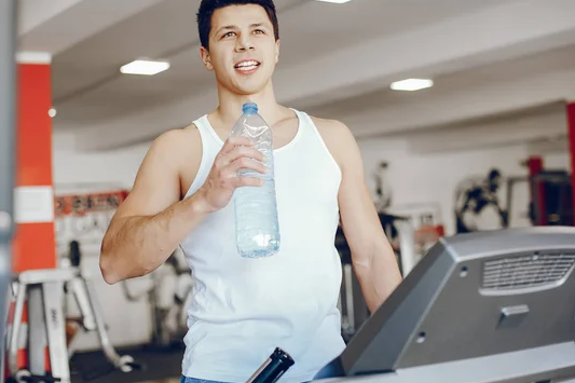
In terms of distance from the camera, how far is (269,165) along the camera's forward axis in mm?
1174

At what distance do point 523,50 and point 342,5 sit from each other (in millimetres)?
1211

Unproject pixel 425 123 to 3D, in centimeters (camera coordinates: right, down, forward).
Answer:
(149, -74, 832)

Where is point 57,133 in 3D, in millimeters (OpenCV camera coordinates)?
(-2716, -689, 9108)

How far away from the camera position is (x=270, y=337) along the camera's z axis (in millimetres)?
1166

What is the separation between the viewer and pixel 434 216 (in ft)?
37.2

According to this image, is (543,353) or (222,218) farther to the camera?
(222,218)

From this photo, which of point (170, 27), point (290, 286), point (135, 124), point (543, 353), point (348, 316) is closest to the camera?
point (543, 353)

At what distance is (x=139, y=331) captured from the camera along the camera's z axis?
9489 millimetres

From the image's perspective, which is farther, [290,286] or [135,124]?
[135,124]

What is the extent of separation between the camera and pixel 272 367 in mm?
781

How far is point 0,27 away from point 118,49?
511 cm

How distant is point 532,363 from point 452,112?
7316 millimetres

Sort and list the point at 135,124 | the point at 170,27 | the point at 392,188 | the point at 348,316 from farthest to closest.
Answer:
the point at 392,188 → the point at 135,124 → the point at 348,316 → the point at 170,27

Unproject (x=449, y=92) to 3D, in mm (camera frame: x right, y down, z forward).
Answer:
(1629, -999, 7727)

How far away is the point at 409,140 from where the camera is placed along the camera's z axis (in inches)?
438

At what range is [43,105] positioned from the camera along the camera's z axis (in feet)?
14.5

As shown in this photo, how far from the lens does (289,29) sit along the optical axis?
4.99 m

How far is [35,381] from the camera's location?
3.69 meters

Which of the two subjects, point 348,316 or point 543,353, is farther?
point 348,316

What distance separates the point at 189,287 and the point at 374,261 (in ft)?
22.4

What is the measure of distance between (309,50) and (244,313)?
463 centimetres

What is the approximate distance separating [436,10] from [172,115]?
3454 millimetres
